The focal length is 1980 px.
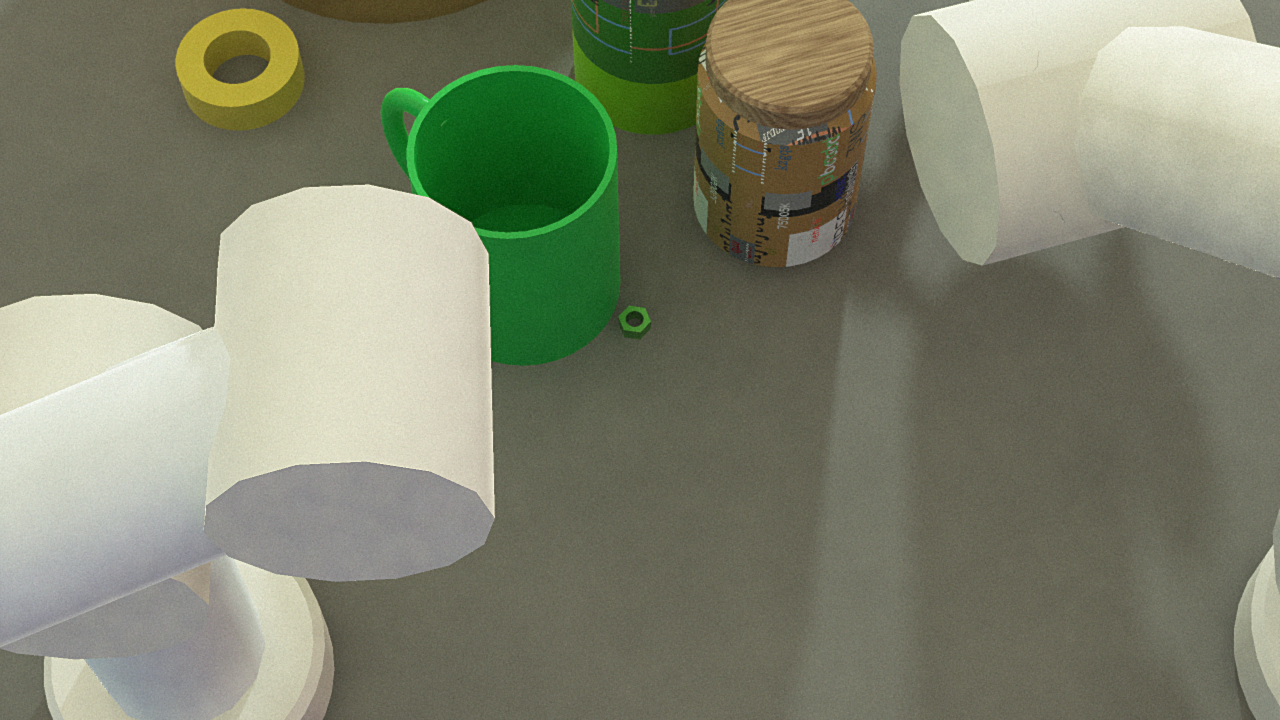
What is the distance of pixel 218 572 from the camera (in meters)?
0.702

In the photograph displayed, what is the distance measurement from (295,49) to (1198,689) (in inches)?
19.80

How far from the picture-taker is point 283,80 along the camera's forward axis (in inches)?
36.89

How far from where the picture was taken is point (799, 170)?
834 mm

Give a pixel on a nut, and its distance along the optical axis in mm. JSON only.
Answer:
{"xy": [634, 314], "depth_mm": 892}

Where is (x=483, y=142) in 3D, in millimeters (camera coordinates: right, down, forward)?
(-69, -96, 871)

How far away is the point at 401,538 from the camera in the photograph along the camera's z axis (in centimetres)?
59.0

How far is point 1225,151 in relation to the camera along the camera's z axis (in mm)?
668

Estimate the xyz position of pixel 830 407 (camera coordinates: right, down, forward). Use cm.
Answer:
(8.4, 2.1, 87.3)

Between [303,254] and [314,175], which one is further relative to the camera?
[314,175]

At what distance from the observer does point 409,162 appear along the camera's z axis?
0.810 metres

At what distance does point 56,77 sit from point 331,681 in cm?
34.9

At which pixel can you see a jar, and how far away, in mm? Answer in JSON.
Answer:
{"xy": [782, 127], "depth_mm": 812}

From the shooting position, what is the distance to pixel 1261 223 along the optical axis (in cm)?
66.0

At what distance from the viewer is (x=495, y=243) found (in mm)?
795

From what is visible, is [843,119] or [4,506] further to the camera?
[843,119]

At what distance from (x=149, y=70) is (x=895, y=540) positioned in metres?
0.428

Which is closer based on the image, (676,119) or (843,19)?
(843,19)

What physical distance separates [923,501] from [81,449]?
1.308 ft
